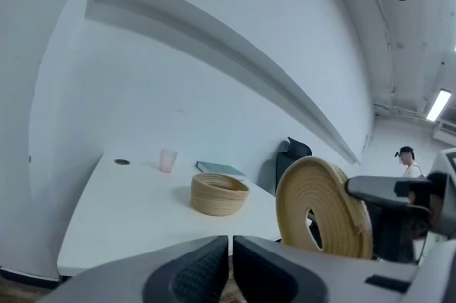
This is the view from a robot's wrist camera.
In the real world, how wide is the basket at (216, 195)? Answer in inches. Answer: 6.9
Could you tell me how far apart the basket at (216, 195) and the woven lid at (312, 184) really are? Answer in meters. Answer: 0.274
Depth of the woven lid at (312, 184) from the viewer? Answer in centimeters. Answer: 21.9
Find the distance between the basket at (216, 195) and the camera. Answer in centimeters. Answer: 42.5
